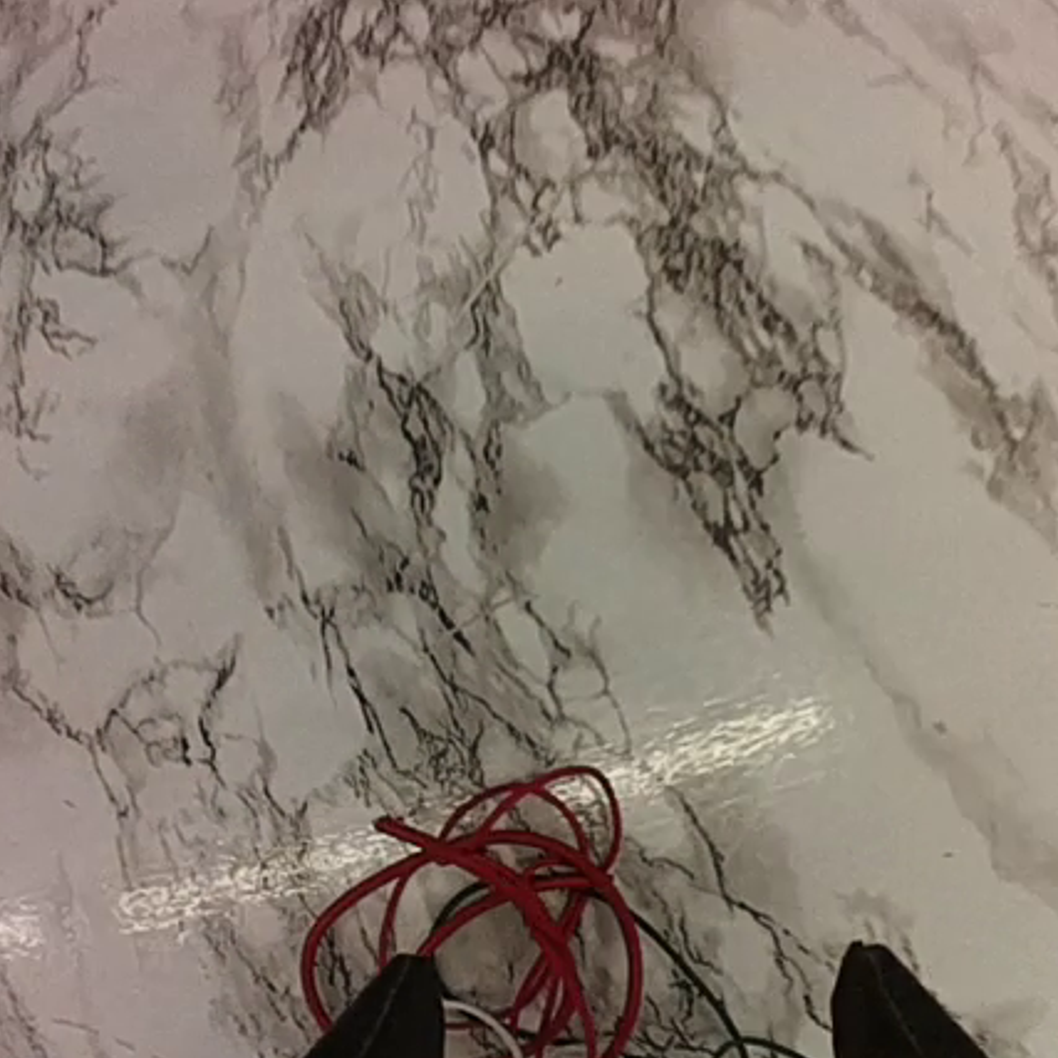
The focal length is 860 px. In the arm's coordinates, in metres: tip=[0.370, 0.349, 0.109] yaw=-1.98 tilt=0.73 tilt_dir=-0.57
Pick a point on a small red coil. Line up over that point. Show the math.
Small red coil: pixel (563, 868)
Where the gripper would land: (581, 899)
Gap right in the image ≈ -0.004 m
Gap up in the image ≈ 0.008 m
Image right, in the arm's axes = (cos(yaw), sin(yaw)) = (cos(-1.98), sin(-1.98)) = (-0.398, -0.917)
Image up, in the arm's axes = (-sin(yaw), cos(yaw)) = (0.917, -0.398)
Move = gap right × image right + gap up × image up = -0.004 × (-0.398, -0.917) + 0.008 × (0.917, -0.398) = (0.009, 0.000) m
New position = tip + move = (0.370, 0.349) + (0.009, 0.000) = (0.379, 0.349) m
Distance to move = √(0.009² + 0.000²) = 0.009 m
Lined up before the move (within 0.02 m)? 0.009 < 0.02, so yes
